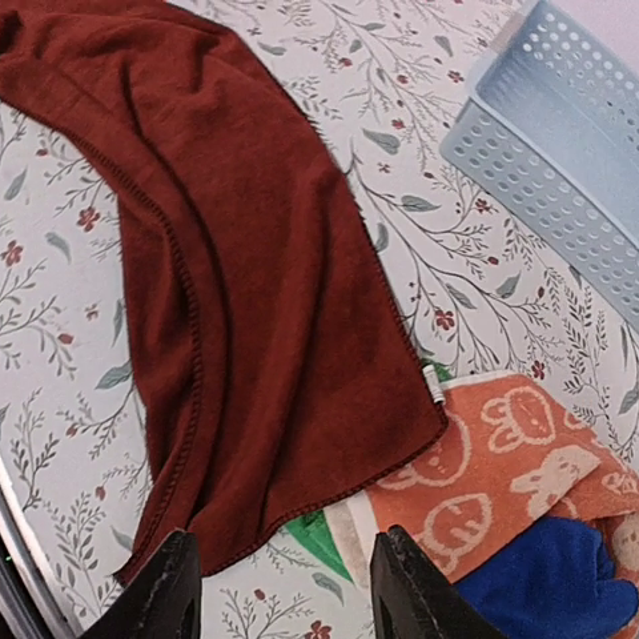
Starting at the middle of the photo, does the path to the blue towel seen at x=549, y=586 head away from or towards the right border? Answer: towards
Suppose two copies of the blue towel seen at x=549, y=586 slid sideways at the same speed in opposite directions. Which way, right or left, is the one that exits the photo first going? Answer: right
